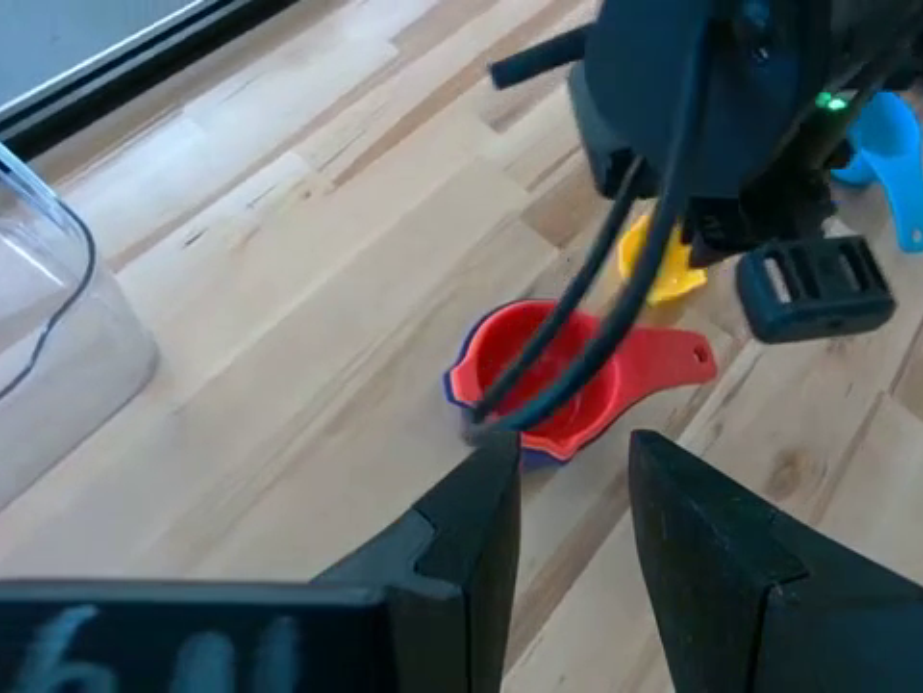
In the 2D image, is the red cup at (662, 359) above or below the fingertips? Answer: In the 2D image, the red cup at (662, 359) is above the fingertips.
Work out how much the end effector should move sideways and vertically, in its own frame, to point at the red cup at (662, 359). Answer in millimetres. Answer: You'd move 61 mm to the right and 62 mm down.
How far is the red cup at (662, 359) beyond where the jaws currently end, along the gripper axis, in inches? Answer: 8.5 in forward.
